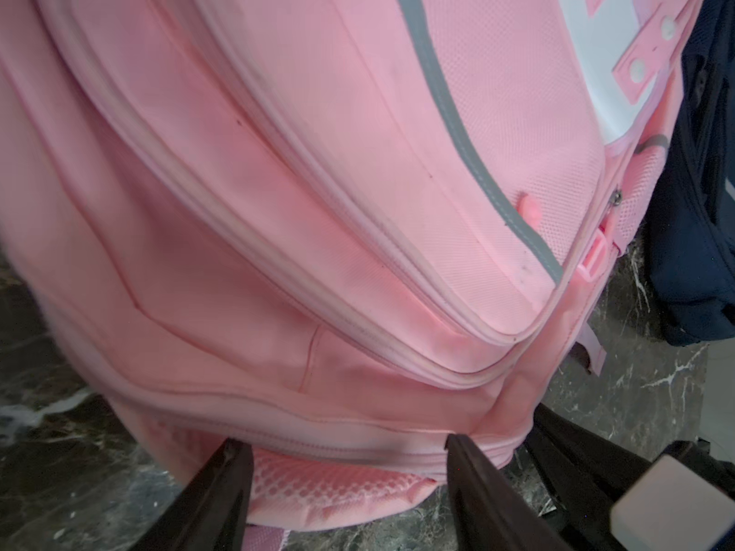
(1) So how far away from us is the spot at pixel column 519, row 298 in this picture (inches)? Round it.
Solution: Roughly 6 in.
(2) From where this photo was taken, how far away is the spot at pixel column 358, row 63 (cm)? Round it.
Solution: Roughly 9 cm from the viewpoint.
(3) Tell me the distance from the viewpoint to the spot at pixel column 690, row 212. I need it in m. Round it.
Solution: The camera is 0.34 m from the spot at pixel column 690, row 212.
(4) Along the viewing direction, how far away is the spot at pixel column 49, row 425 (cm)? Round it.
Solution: That's 10 cm.
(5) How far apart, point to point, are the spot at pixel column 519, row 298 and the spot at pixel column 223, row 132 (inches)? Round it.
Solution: Roughly 5 in in a straight line.
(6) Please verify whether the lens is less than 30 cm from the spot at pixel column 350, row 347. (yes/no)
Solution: yes
